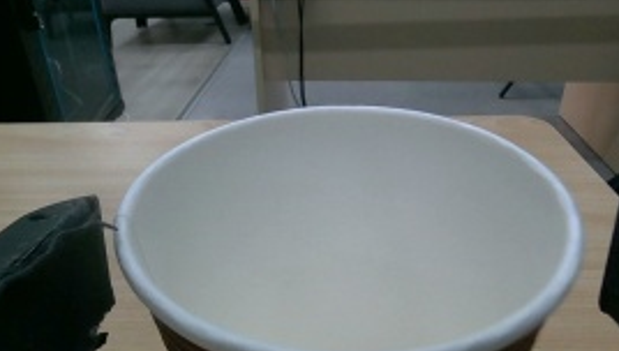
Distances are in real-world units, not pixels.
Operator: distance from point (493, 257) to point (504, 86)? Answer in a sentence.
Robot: That's roughly 96.0 inches.
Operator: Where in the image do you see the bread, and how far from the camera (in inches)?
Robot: No bread in view, so I can't say.
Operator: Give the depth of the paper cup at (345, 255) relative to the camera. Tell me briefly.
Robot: About 5.7 inches.
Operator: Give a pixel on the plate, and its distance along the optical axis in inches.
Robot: I can't tell, because I don't see any plate.
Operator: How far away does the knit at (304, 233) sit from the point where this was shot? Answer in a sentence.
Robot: No knit in view, so I can't say.
